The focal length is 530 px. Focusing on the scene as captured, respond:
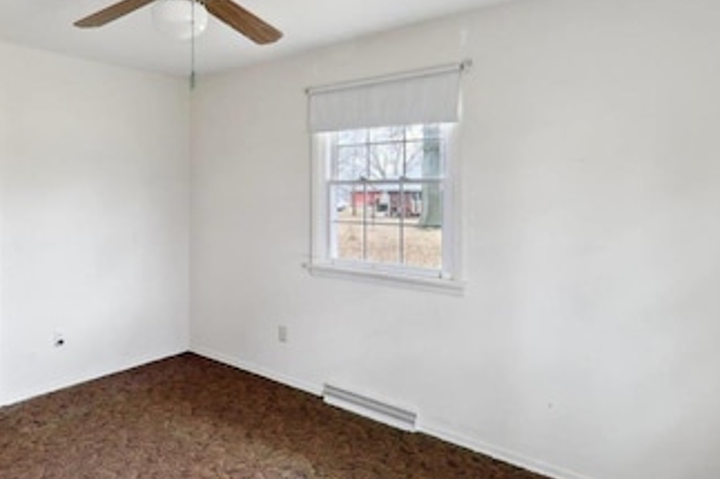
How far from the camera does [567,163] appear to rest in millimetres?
2947

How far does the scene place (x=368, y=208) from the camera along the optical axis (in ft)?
12.1

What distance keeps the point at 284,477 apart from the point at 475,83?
7.77 feet

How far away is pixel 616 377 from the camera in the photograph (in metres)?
2.91

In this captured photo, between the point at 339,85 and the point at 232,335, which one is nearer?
the point at 339,85

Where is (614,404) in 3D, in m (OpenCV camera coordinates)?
(1.13, 0.75, 2.92)

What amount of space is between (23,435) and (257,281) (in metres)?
1.91

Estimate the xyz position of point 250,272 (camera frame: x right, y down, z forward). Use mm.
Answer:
(-917, 255, 4238)

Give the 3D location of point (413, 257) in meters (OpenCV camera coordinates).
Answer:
(0.29, 0.09, 3.54)

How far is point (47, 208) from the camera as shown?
3459mm

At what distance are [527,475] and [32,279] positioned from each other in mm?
3251

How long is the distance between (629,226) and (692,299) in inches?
15.0

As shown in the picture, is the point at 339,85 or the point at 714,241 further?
the point at 339,85

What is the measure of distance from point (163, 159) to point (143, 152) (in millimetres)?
217

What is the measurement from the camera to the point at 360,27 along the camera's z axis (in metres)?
3.28

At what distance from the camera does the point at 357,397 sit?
3.73 m

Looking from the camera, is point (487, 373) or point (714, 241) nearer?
point (714, 241)

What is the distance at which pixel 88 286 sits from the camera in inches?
150

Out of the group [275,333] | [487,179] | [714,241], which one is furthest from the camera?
[275,333]

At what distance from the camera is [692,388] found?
9.03 ft

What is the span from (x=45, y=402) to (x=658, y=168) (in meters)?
3.83

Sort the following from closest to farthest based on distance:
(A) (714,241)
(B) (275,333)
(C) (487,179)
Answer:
1. (A) (714,241)
2. (C) (487,179)
3. (B) (275,333)

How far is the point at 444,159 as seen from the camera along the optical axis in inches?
131
